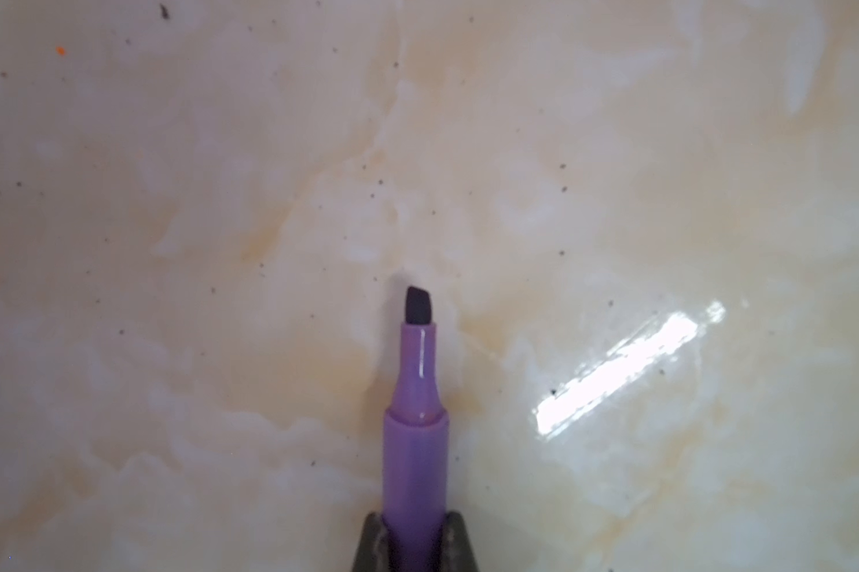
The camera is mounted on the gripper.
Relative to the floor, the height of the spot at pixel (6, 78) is 0.0 inches.
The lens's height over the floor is 3.6 inches.
